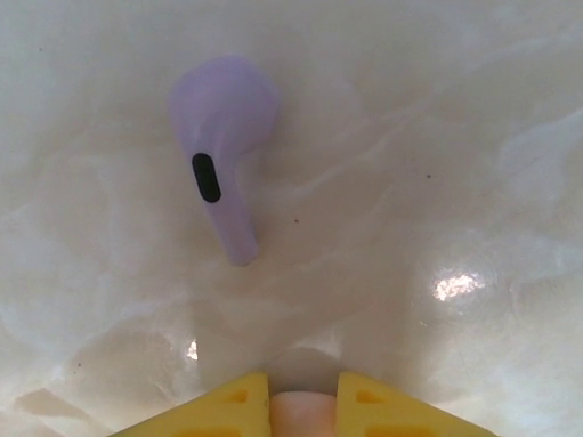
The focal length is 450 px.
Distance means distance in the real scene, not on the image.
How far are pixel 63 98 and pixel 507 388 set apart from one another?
100 millimetres

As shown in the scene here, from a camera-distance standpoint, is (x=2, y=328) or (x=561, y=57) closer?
(x=561, y=57)

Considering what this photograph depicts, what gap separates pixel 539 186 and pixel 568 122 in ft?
0.037

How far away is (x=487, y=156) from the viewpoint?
7.4 centimetres

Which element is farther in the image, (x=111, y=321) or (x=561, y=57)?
(x=111, y=321)

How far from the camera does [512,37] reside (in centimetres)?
6.8

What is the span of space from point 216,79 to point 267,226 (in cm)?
2.6

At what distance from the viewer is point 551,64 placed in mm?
69

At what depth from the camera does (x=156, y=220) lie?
0.266ft

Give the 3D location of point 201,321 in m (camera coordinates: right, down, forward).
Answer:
(-0.018, 0.020, 0.088)

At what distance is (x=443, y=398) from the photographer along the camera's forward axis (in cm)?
9.2

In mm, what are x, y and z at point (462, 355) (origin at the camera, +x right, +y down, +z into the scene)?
(34, 27, 88)

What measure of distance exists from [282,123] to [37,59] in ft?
0.132

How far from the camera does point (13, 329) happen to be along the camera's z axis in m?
0.090

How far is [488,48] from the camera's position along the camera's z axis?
69 millimetres

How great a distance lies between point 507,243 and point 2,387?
10.7cm

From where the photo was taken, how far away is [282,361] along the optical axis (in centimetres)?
9.0

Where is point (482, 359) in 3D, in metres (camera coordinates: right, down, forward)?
(0.038, 0.028, 0.088)

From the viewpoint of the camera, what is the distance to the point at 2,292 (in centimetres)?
8.8

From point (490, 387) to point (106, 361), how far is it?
79 millimetres
